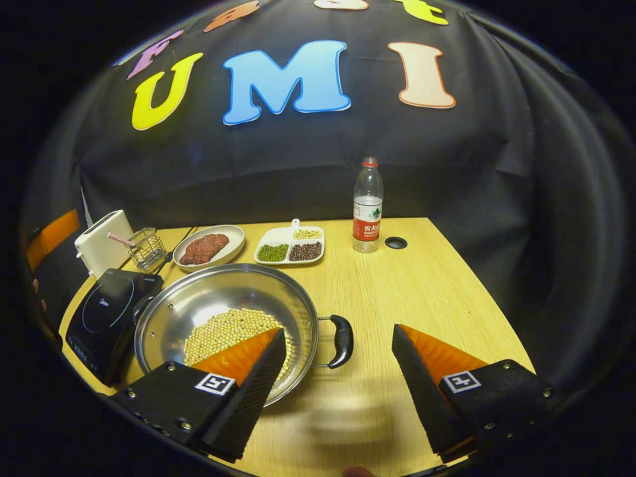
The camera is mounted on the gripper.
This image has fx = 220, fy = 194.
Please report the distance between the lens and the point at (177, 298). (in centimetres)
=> 29
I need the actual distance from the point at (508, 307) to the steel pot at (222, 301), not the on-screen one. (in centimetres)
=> 89
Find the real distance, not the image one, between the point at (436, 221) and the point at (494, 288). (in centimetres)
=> 36
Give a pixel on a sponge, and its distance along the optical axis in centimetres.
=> not in this picture
